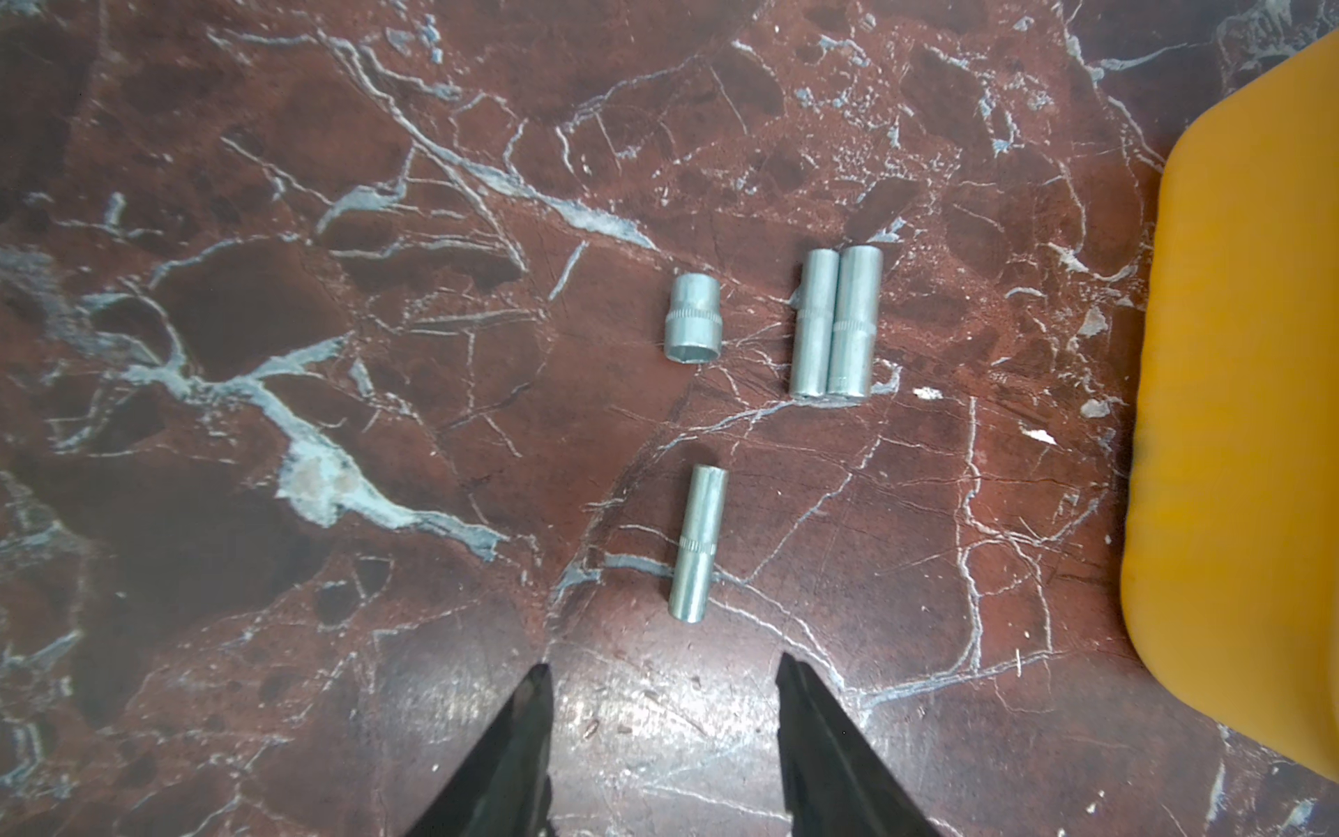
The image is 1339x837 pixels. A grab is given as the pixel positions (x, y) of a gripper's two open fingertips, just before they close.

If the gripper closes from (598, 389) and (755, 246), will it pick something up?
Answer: Yes

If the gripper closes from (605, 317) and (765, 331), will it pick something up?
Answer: Yes

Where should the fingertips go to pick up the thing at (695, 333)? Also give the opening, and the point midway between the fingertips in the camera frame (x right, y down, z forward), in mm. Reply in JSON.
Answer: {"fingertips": [[628, 317], [743, 326]], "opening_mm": 39, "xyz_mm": [6, -29, 155]}

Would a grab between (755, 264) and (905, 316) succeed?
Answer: Yes

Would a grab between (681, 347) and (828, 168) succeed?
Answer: No

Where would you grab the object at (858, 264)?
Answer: [[753, 324], [899, 334]]

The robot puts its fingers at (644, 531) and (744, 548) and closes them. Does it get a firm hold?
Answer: Yes

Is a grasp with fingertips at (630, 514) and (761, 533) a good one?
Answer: Yes

